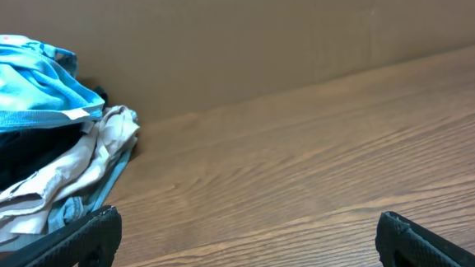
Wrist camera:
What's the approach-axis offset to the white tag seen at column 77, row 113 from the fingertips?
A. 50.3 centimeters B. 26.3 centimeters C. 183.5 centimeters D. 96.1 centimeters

B.

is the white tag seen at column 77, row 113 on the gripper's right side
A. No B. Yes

A.

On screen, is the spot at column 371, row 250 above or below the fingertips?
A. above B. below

B.

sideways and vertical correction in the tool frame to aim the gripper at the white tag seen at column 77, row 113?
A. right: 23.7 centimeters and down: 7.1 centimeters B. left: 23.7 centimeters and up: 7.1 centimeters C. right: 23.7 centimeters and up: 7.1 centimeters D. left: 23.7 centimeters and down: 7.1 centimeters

D.

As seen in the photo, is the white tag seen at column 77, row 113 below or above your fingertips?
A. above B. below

A.

